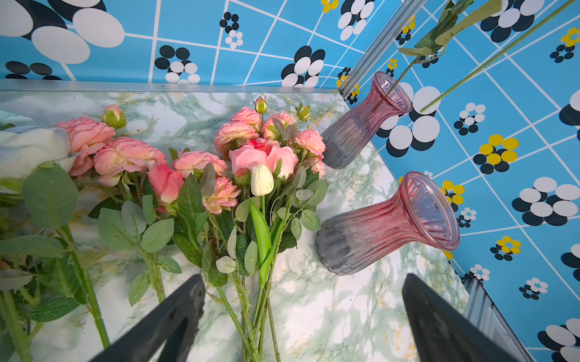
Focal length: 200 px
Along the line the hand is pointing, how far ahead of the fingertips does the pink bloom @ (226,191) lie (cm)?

19.7 cm

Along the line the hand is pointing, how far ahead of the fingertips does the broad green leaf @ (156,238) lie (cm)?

12.5 cm

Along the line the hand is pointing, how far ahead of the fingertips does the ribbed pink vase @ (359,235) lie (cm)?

17.3 cm

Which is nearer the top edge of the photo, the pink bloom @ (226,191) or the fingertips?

the pink bloom @ (226,191)

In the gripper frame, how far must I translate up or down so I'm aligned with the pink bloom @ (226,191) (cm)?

7.7 cm down

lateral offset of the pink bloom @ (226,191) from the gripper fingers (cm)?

11.0 cm to the left

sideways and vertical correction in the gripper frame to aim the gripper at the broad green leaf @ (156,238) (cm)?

17.7 cm to the left / 9.5 cm down

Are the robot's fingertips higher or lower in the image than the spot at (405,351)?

higher

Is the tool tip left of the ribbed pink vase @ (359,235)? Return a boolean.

true

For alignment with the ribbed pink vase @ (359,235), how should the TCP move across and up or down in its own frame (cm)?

9.2 cm to the right / 13.6 cm down

